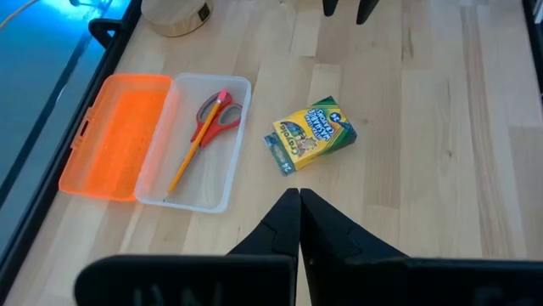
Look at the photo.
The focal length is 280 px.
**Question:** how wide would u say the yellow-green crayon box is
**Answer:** 2.9 inches.

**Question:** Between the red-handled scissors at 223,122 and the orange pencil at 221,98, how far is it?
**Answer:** 1.7 inches.

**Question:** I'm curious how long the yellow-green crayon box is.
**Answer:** 4.7 inches.

